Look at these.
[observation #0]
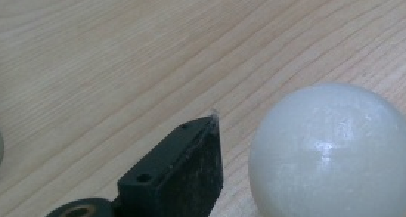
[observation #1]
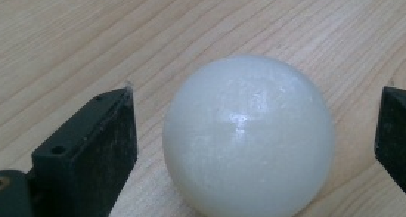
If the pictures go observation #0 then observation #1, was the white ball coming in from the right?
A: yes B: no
A

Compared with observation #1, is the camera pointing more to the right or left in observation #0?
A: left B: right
A

